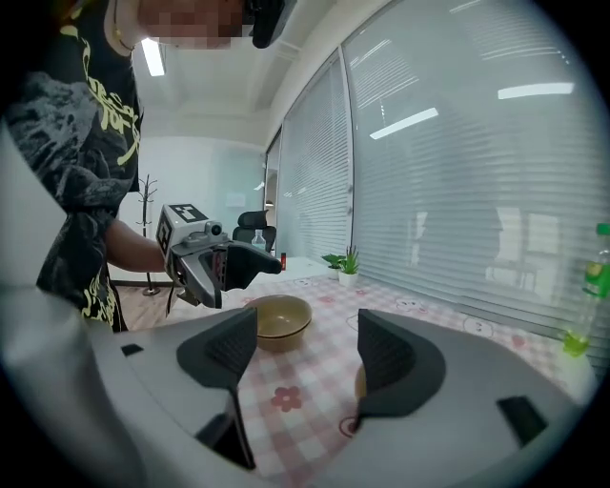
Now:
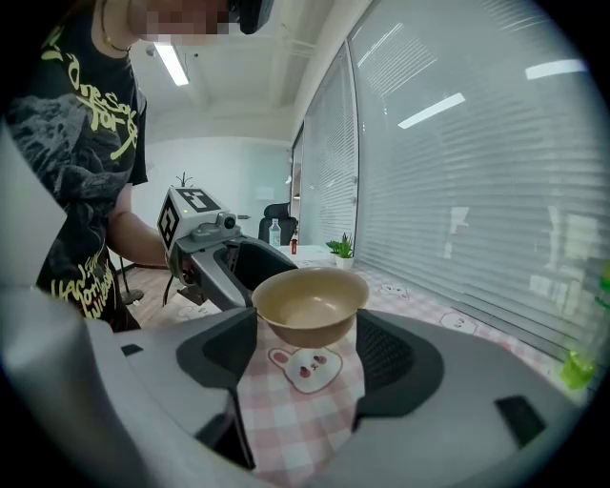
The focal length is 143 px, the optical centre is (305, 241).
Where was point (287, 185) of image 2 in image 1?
[258, 191]
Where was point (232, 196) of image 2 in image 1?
[202, 203]
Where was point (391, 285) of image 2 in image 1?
[404, 299]
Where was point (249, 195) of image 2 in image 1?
[218, 202]
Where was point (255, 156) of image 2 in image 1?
[227, 160]
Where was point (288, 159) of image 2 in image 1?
[261, 164]
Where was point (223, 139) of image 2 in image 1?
[193, 140]
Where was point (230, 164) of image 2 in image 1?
[199, 167]
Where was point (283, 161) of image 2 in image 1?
[255, 166]
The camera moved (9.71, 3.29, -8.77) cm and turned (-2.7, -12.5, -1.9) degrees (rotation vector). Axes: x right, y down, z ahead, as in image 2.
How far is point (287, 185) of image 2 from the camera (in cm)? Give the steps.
Match in image 1: (258, 191)
Lens distortion: small
Corrected for the turn = (258, 191) rotated by (2.7, 12.5, 1.9) degrees = (292, 185)
Disparity in x = 292 - 287 = 5 px, too small to triangulate
Depth ≈ 246.1 cm
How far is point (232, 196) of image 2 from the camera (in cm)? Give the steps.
Match in image 1: (202, 203)
Lens distortion: too large to triangulate
Depth ≈ 221.7 cm
